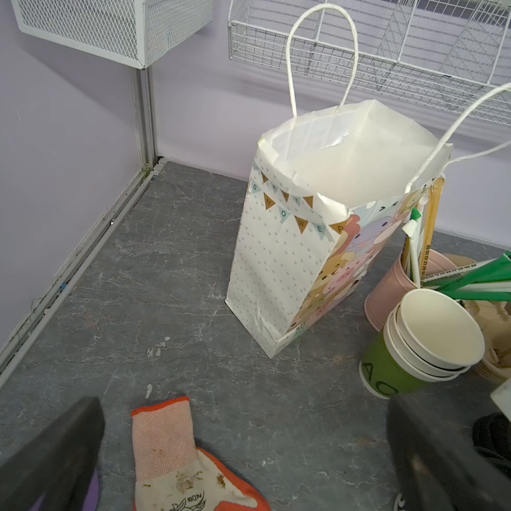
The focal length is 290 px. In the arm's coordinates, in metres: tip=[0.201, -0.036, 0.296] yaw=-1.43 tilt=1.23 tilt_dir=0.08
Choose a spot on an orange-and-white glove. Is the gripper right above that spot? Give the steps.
Orange-and-white glove: pixel (183, 480)
Spot straight below the gripper: (194, 498)
Gap right in the picture ≈ -0.012 m
Gap up in the picture ≈ 0.014 m
Picture right, in the arm's axes = (cos(yaw), sin(yaw)) = (cos(-1.43), sin(-1.43)) = (0.140, -0.990)
Picture up, in the arm's axes = (-sin(yaw), cos(yaw)) = (0.990, 0.140)
Move = gap right · picture right + gap up · picture up = -0.012 · (0.140, -0.990) + 0.014 · (0.990, 0.140) = (0.012, 0.014) m
Target = tip + move = (0.201, -0.036) + (0.012, 0.014) = (0.213, -0.022) m
Distance to move = √(0.012² + 0.014²) = 0.018 m
Lined up (within 0.02 m)? 0.018 < 0.02, so yes
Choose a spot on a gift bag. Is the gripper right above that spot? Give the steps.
Gift bag: pixel (345, 167)
Spot straight below the gripper: (194, 498)
Gap right in the picture ≈ 0.183 m
Gap up in the picture ≈ 0.354 m
Picture right, in the arm's axes = (cos(yaw), sin(yaw)) = (cos(-1.43), sin(-1.43)) = (0.140, -0.990)
Picture up, in the arm's axes = (-sin(yaw), cos(yaw)) = (0.990, 0.140)
Move = gap right · picture right + gap up · picture up = 0.183 · (0.140, -0.990) + 0.354 · (0.990, 0.140) = (0.376, -0.132) m
Target = tip + move = (0.201, -0.036) + (0.376, -0.132) = (0.577, -0.168) m
Distance to move = √(0.376² + (-0.132)²) = 0.398 m
Lined up (within 0.02 m)? 0.398 ≥ 0.02, so no
